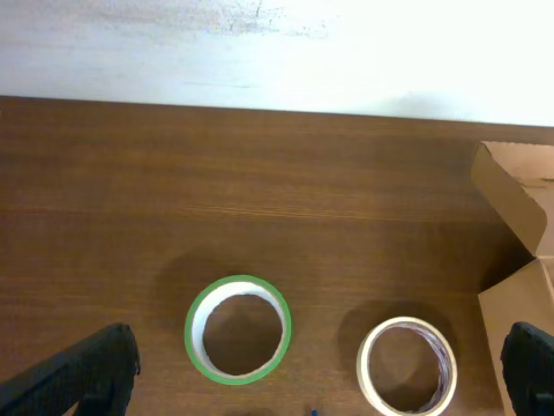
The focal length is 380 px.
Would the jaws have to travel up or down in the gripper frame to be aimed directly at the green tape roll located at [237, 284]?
To aim directly at the green tape roll located at [237, 284], the end effector must shift, in its own frame, down.
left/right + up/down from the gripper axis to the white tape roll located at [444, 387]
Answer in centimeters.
To center the white tape roll located at [444, 387] on the tool axis, the gripper moves 11.2 centimetres right and 22.5 centimetres down.
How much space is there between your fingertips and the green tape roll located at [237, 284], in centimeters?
It measures 25.3 centimetres.
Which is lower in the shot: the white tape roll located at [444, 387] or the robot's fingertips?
The white tape roll located at [444, 387] is lower in the shot.
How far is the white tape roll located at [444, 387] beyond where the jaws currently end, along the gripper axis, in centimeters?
The white tape roll located at [444, 387] is 16.5 centimetres ahead.
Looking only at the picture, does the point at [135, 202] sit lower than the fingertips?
No.
